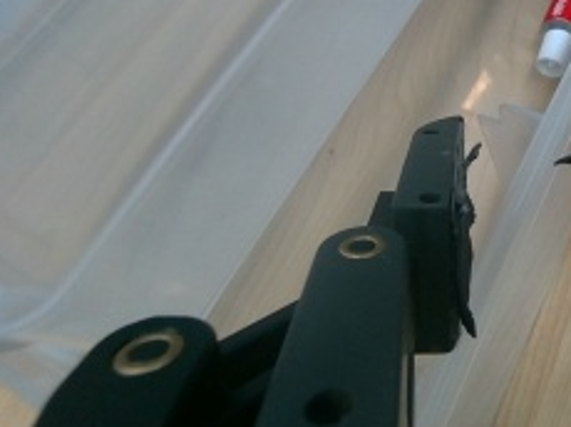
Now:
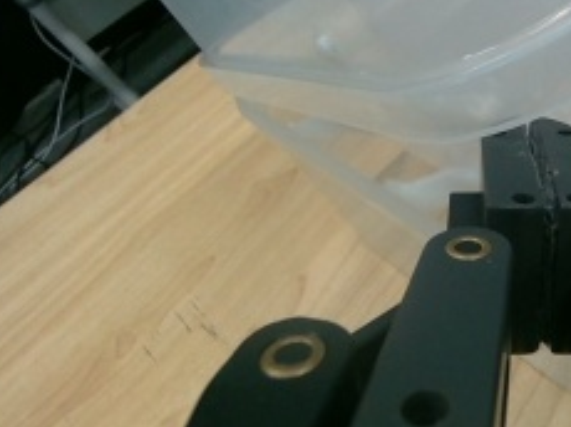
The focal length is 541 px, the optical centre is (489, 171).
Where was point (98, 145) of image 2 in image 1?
out of view
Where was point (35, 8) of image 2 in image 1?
out of view
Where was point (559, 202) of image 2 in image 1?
on the gripper
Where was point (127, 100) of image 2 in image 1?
out of view
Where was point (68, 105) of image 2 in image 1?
out of view
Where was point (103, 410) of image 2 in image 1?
out of view
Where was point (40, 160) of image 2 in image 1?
out of view
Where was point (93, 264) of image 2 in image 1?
out of view
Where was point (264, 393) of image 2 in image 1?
on the gripper
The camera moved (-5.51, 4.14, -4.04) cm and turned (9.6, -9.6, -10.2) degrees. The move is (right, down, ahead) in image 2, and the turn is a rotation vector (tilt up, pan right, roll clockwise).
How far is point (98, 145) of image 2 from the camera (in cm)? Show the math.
In image 1: out of view, so can't triangulate
Estimated depth ≈ 38.2 cm
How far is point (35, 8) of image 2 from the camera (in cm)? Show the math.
In image 1: out of view, so can't triangulate
Estimated depth ≈ 125.8 cm
